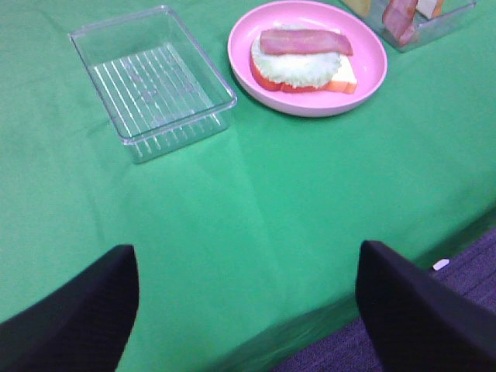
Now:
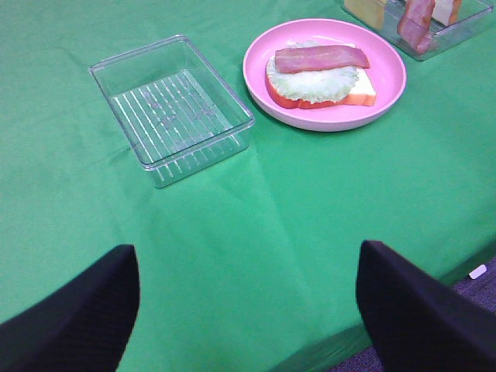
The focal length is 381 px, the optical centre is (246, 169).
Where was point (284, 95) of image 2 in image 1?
[267, 77]
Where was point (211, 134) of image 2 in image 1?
[192, 112]
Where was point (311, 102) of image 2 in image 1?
[294, 86]
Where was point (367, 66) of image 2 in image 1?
[351, 53]
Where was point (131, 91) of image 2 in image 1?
[112, 62]
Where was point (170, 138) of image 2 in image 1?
[150, 113]
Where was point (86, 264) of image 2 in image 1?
[60, 237]
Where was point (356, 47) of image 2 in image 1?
[340, 33]
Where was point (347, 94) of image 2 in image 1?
[329, 81]
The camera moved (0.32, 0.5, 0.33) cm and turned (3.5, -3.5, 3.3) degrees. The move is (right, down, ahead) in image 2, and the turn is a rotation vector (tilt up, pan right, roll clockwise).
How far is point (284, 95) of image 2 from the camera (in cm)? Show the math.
Match in image 1: (267, 77)
Lens distortion: small
Corrected for the turn = (267, 77) rotated by (-3.5, 3.5, -3.3) degrees = (285, 99)
Parallax in y = 99 - 95 = 4 px, too small to triangulate
Estimated depth ≈ 48.1 cm
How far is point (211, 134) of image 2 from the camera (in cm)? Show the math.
Match in image 1: (192, 112)
Lens distortion: small
Corrected for the turn = (192, 112) rotated by (-3.5, 3.5, -3.3) degrees = (213, 138)
Parallax in y = 138 - 134 = 4 px, too small to triangulate
Estimated depth ≈ 47.2 cm
